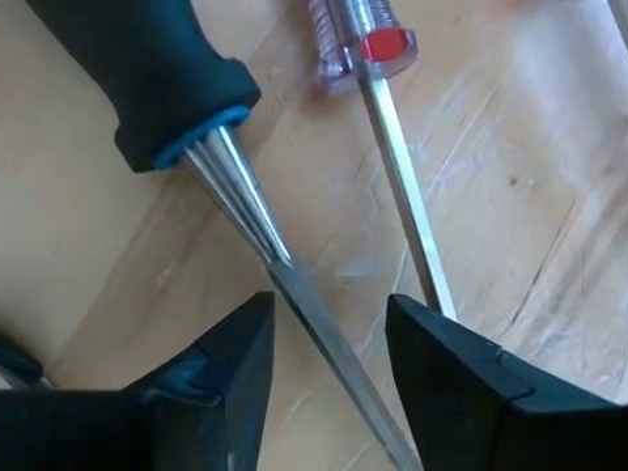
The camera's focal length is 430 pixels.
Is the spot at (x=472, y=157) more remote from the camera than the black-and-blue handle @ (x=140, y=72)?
yep
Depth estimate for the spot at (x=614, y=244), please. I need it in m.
Somewhere near 0.137 metres.
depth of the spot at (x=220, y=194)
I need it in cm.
I'd say 9.1 centimetres.
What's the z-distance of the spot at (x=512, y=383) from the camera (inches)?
It's 2.5 inches away.
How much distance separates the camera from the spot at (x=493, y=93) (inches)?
Close to 5.0 inches.
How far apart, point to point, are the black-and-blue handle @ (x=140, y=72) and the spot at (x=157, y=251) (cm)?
I get 4.4 centimetres.
